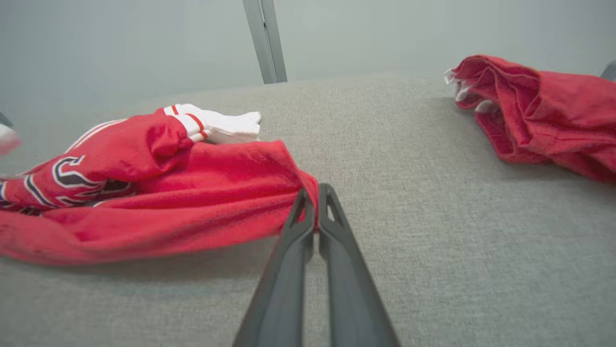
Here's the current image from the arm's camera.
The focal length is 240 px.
(1) What distance is point column 187, row 231 from the camera at?
Solution: The camera sees point column 187, row 231 at a depth of 138 millimeters.
(2) Camera distance of point column 422, row 249?
Solution: Point column 422, row 249 appears at a camera distance of 151 millimeters.
(3) From the camera's point of view, which is nearer: point column 446, row 50 or point column 90, row 264?
Solution: Comparing point column 446, row 50 and point column 90, row 264, the smaller distance from the camera belongs to point column 90, row 264.
(4) I'm trying to tell which is farther from the camera, point column 305, row 51 or point column 418, row 287.
Solution: For point column 305, row 51 versus point column 418, row 287, the deeper object is point column 305, row 51.
(5) Point column 159, row 54 closer than 300 millimeters to the lens?
Solution: no
